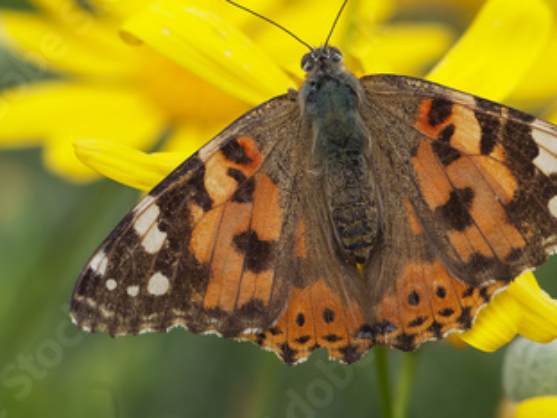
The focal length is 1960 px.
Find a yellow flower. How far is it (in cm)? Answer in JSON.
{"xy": [464, 70], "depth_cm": 19.5}
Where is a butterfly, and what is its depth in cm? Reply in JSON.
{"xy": [355, 217], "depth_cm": 18.0}
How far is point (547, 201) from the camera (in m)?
0.175
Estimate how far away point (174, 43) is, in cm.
19.3
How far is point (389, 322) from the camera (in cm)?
17.4
